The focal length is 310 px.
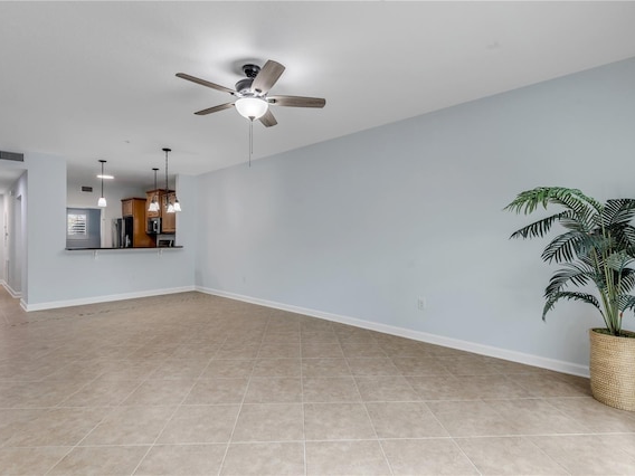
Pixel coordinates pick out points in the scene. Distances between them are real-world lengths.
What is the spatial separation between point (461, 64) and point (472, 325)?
103 inches

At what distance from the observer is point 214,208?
6779mm

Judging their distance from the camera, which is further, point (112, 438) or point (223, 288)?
point (223, 288)

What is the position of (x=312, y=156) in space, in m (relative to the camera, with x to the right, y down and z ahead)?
(-0.09, -1.29, 5.00)

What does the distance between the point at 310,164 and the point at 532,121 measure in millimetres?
2911

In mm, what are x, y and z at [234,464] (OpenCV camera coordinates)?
(-474, 1278, 1759)

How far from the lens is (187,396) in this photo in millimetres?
2495

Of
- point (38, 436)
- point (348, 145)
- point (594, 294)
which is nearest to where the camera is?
point (38, 436)

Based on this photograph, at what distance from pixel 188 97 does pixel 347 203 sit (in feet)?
7.98

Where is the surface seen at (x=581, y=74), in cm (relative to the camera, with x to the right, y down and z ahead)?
(239, -149, 294)

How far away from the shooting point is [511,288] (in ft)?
10.7

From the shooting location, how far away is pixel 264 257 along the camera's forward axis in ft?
18.7

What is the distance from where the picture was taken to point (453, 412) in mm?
2330

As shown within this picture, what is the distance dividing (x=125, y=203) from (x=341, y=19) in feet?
27.6

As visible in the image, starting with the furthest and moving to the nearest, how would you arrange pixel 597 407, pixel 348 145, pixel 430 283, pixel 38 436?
1. pixel 348 145
2. pixel 430 283
3. pixel 597 407
4. pixel 38 436

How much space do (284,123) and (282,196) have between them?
1.58 metres

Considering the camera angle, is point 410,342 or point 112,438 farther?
point 410,342

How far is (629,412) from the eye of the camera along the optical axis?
93.0 inches

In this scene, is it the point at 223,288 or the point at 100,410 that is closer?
the point at 100,410

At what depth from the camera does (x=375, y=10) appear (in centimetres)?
208

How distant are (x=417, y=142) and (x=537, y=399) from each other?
285cm

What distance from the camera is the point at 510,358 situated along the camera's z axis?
129 inches

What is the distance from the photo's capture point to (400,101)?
137 inches
